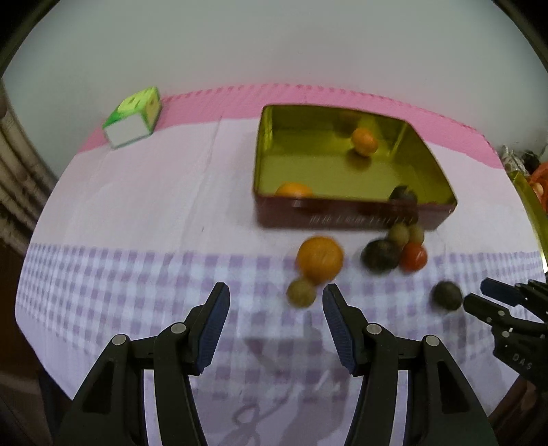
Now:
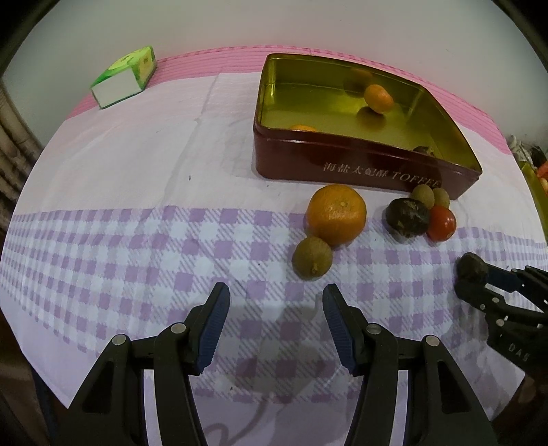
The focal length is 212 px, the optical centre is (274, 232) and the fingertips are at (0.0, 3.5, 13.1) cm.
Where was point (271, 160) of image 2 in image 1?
[268, 215]
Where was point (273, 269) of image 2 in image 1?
[271, 301]
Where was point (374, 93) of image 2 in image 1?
[360, 137]
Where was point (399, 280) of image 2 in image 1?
[374, 307]
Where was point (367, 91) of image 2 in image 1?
[354, 135]
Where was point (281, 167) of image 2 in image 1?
[276, 219]
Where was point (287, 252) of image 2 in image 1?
[282, 288]
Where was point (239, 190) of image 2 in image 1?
[243, 240]
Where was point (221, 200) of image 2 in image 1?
[229, 248]
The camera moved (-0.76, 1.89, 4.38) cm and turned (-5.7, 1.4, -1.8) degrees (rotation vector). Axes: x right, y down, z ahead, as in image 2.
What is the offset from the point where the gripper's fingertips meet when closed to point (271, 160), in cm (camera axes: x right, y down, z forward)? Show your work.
Same point in image 1: (268, 215)
Lens distortion: too large to triangulate
Depth ~ 15.2 cm
Right of the camera ~ -0.3 cm
Down from the camera ~ -5.4 cm
From the fingertips = (right, down, depth) - fingertips = (-0.3, -5.4, 15.2) - (0.0, 3.5, 13.1) = (-0.3, -8.9, 2.1) cm
Would the fingertips close on that exact spot? no
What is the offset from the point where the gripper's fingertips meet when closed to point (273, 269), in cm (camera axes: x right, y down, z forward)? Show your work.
Same point in image 1: (271, 301)
Lens distortion: too large to triangulate
Depth ~ 14.1 cm
Right of the camera = (x - centre x) * depth / focal length = (273 - 274) * 14.1 / 212 = -0.1 cm
Down from the camera = (y - centre y) * depth / focal length = (269 - 232) * 14.1 / 212 = 2.5 cm
From the fingertips = (right, down, depth) - fingertips = (-0.1, 2.5, 14.1) - (0.0, 3.5, 13.1) = (-0.1, -1.0, 1.0) cm
Would the fingertips close on that exact spot? maybe
